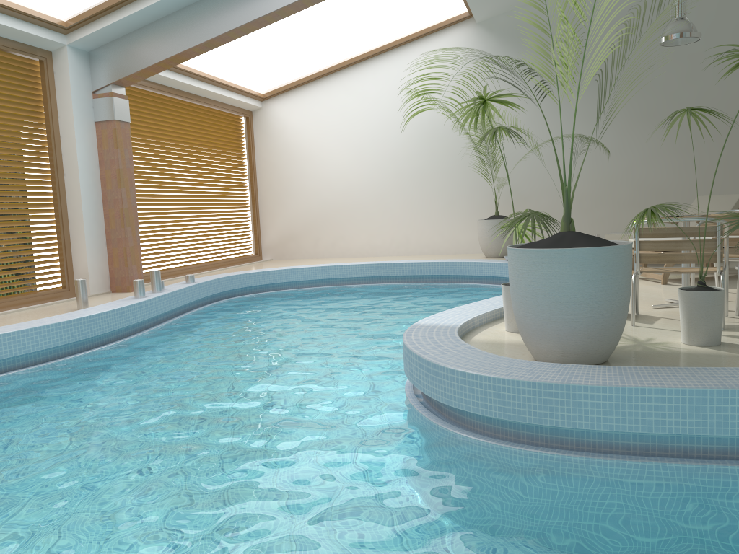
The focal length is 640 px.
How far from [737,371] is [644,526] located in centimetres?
105

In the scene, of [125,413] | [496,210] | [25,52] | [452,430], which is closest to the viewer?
[452,430]

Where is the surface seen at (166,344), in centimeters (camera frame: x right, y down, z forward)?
(-190, 63, 599)

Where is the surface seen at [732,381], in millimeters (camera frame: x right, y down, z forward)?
(1552, 445, 2733)

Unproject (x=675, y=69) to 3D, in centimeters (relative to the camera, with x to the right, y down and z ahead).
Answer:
(509, -346, 1066)

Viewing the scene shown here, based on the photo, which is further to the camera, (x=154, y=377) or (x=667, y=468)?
(x=154, y=377)

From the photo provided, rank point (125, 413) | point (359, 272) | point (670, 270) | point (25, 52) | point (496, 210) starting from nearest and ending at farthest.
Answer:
point (125, 413)
point (670, 270)
point (25, 52)
point (359, 272)
point (496, 210)

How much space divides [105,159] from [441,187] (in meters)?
6.06

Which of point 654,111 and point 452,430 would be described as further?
point 654,111

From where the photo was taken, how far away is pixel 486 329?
4.58 metres

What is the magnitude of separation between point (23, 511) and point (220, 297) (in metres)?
6.54

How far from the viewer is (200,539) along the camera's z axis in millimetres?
2296

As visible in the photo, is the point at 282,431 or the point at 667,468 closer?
the point at 667,468

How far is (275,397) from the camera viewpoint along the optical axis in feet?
13.2

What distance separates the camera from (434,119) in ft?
38.9

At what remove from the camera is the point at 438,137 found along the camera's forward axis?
1188cm

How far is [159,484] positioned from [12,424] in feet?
5.02

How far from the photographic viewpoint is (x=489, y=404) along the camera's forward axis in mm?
3050

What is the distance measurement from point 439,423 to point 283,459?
87cm

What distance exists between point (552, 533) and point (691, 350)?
192 cm

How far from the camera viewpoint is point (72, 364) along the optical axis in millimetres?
5320

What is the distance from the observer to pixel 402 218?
1224 centimetres

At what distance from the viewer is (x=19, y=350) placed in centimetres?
515
